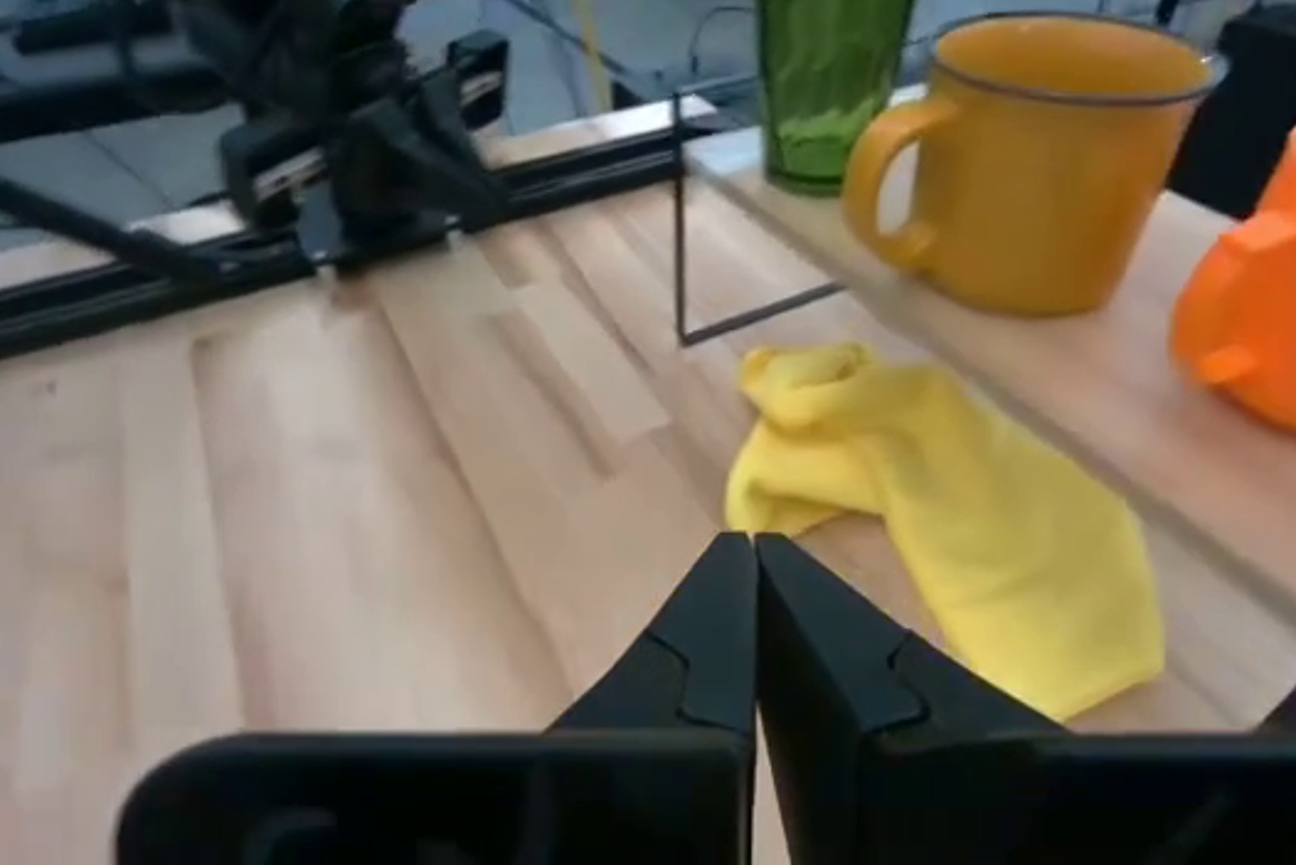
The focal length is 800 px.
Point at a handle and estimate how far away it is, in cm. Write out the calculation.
Pixel: (1270, 235)
Edge pixels: (1198, 376), (1273, 213)
Span in the image = sqrt((1273 - 1198)^2 + (376 - 213)^2) = 179 px
Real span: about 5.7 cm
Distance from the camera = focal length * real span / span in the image = 800 * 5.7 / 179 = 25.5 cm
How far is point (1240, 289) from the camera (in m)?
0.253
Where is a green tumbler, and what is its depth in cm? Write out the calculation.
Pixel: (831, 18)
Edge pixels: (762, 86), (893, 86)
Span in the image = 893 - 762 = 131 px
Real span: about 6.4 cm
Distance from the camera = focal length * real span / span in the image = 800 * 6.4 / 131 = 39.1 cm
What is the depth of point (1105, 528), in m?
0.421
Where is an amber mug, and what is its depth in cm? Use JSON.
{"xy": [1045, 126], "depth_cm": 28.4}
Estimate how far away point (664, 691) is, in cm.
6.4
